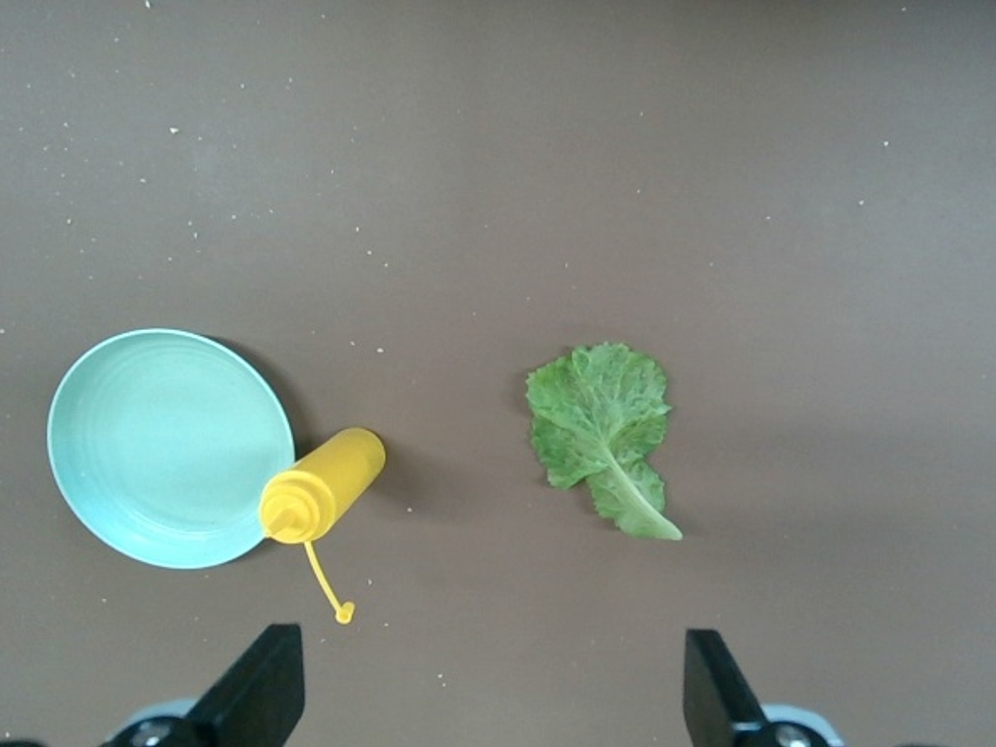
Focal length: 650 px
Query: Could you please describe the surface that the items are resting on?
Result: A plain brownish-grey flat surface
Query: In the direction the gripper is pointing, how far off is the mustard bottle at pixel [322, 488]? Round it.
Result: The forward distance from the fingertips along the gripper's pointing direction to the mustard bottle at pixel [322, 488] is 24 cm.
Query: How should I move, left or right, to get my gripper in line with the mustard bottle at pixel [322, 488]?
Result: To grasp the mustard bottle at pixel [322, 488], the jaws have to slide left.
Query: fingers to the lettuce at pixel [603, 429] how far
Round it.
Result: Measured from the fingertips, the lettuce at pixel [603, 429] is 36 cm away.
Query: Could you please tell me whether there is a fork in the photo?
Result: No, there isn't.
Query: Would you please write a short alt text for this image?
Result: A turquoise plate, a yellow squeeze bottle and a green lettuce leaf lie in front of a gripper.
